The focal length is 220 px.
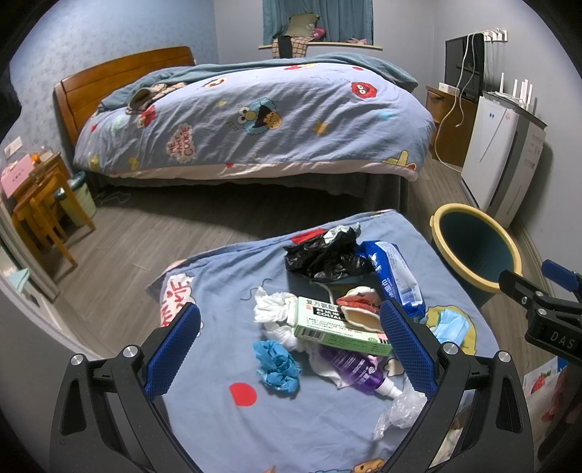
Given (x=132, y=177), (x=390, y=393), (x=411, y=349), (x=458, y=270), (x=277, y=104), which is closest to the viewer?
(x=411, y=349)

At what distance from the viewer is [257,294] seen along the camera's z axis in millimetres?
305

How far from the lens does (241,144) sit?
65.5cm

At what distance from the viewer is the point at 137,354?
0.198ft

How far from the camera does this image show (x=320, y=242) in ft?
1.11

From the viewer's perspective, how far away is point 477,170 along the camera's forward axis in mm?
814

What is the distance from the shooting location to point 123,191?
3.794 feet

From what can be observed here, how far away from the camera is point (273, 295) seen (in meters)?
0.32

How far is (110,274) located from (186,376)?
73.2cm

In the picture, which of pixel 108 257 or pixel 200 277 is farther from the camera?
pixel 108 257

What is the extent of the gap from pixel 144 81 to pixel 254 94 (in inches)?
44.51

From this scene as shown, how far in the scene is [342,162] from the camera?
0.52 metres

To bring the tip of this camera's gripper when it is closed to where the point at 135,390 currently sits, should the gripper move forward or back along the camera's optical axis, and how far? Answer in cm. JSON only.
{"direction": "back", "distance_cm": 8.6}

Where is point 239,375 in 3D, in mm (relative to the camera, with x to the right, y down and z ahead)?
(-70, 181, 256)

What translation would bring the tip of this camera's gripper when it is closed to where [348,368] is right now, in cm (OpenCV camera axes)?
(7.1, 12.2, 10.8)

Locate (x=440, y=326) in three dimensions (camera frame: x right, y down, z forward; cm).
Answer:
(21.8, 12.5, 25.6)

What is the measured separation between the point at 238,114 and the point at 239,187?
0.43 meters

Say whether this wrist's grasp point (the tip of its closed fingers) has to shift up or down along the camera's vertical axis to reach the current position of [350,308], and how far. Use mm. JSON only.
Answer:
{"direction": "down", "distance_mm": 46}

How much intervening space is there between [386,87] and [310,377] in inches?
28.50

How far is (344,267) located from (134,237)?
93.2 centimetres

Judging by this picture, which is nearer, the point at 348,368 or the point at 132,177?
the point at 348,368

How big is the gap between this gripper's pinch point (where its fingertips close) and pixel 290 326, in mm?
180

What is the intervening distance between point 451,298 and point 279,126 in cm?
61.0

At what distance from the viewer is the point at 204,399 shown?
0.23 metres

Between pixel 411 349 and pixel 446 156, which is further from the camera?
pixel 446 156

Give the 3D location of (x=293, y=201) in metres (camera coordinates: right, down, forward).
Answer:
(0.010, -0.162, 0.920)

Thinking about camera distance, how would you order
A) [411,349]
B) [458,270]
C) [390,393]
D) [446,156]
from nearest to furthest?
[411,349]
[390,393]
[458,270]
[446,156]
